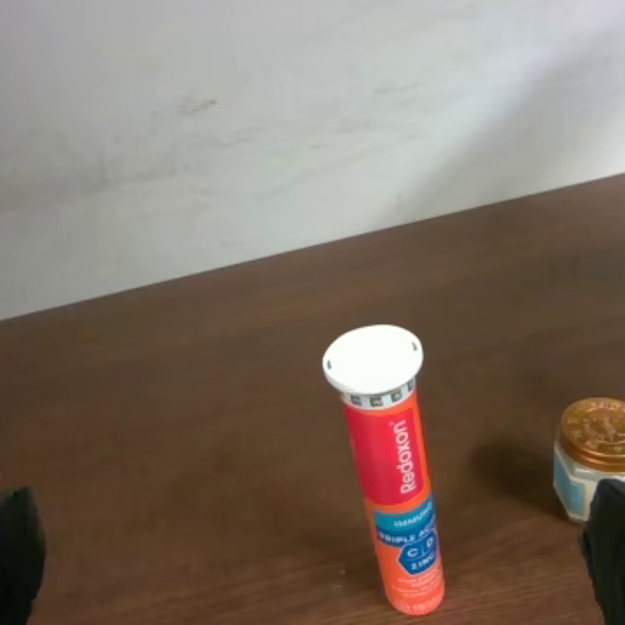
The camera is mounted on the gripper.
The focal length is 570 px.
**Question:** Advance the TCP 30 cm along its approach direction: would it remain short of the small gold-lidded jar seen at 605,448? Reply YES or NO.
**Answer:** NO

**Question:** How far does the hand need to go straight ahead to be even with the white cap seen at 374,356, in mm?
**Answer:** 87 mm

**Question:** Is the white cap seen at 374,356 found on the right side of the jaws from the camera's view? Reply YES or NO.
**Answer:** YES

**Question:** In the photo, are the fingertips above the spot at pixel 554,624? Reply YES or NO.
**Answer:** YES

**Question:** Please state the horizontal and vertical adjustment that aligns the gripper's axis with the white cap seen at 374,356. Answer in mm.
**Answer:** right by 18 mm / down by 21 mm

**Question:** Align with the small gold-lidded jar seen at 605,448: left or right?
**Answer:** right

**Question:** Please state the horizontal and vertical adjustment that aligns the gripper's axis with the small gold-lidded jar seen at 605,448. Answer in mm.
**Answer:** right by 122 mm / down by 86 mm

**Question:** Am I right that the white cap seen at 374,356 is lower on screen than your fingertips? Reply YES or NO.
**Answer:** NO

